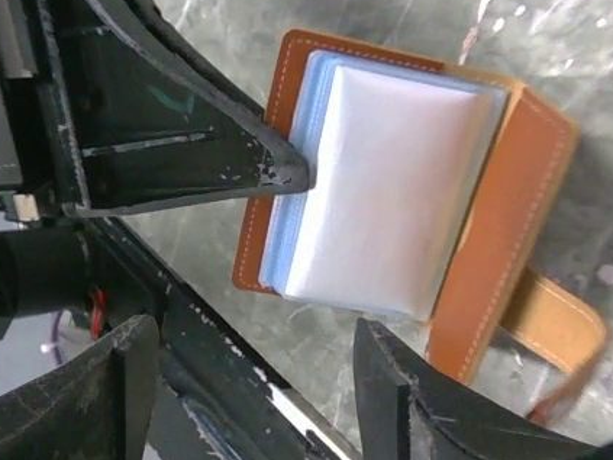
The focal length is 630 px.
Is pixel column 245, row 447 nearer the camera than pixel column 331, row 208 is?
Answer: No.
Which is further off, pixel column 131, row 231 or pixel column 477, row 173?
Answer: Pixel column 131, row 231.
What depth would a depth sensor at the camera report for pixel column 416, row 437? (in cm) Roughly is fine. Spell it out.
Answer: Nine centimetres.
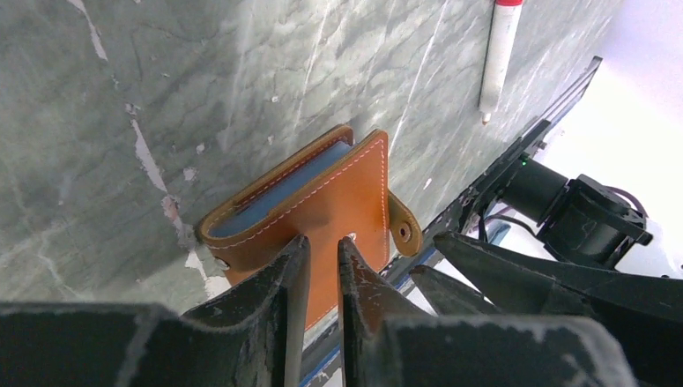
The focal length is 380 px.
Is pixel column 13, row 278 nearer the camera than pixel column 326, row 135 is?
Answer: Yes.
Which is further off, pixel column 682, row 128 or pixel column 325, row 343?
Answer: Pixel column 682, row 128.
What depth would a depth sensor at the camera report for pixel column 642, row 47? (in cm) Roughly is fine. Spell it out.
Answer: Fifty-five centimetres.
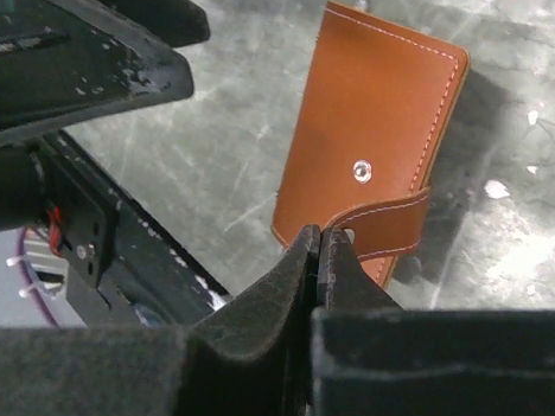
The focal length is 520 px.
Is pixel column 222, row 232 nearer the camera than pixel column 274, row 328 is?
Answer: No.
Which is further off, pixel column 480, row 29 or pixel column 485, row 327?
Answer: Pixel column 480, row 29.
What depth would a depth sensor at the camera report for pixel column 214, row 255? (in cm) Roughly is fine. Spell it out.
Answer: Thirty-one centimetres.
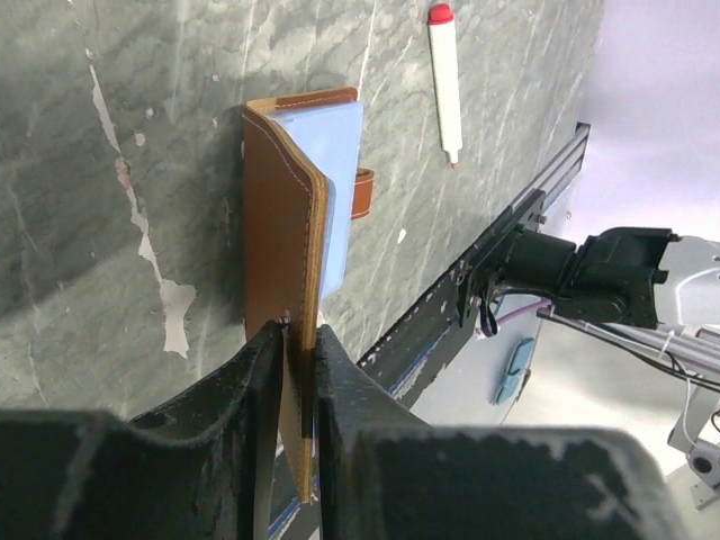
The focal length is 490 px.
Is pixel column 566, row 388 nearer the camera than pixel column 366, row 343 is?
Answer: No.
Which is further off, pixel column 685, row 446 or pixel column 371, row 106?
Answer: Pixel column 685, row 446.
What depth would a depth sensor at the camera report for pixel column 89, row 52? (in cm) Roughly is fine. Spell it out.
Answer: Thirteen centimetres.
